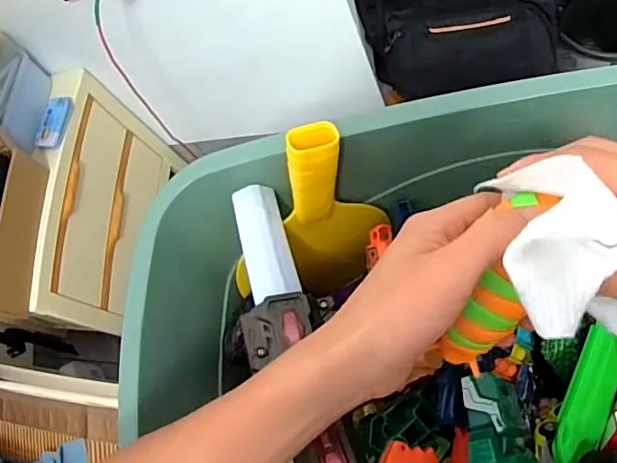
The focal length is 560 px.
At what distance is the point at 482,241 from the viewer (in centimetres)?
22.6

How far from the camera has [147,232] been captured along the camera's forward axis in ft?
1.27

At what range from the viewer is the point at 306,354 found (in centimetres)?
24.2

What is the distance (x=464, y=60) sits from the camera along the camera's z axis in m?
0.83

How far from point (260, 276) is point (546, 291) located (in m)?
0.20

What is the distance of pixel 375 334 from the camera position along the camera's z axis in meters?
0.23

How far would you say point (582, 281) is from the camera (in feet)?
0.69

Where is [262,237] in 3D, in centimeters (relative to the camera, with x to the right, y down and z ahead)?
(-3.2, 0.4, 37.8)

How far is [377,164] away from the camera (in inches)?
16.06

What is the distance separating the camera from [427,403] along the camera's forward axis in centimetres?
34.9

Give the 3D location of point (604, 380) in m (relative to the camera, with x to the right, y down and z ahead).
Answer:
(0.230, 0.125, 0.389)

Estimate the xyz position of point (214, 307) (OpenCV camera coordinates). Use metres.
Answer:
(-0.079, 0.061, 0.446)

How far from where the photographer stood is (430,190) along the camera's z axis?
0.42 metres
